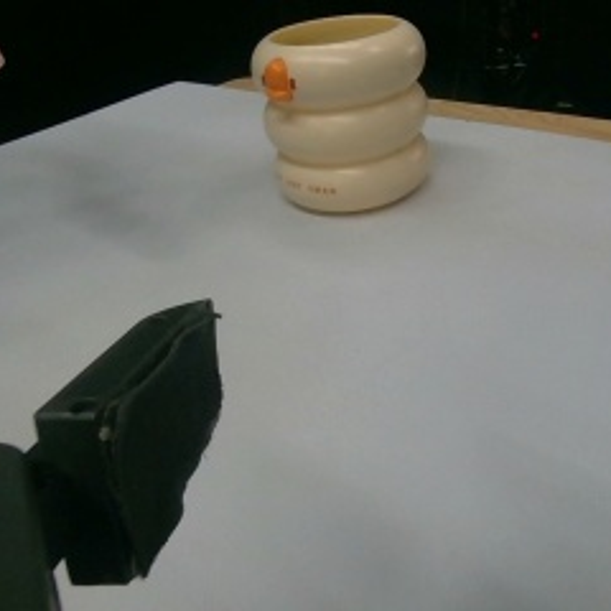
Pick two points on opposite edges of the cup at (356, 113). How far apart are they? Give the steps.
True size ≈ 9.7 cm
Opposite edges: (262, 118), (425, 110)
Size in pixels = √((425 − 262)² + (118 − 110)²) = 163 px
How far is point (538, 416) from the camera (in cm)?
20.6
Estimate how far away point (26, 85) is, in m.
0.752
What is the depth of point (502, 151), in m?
0.404
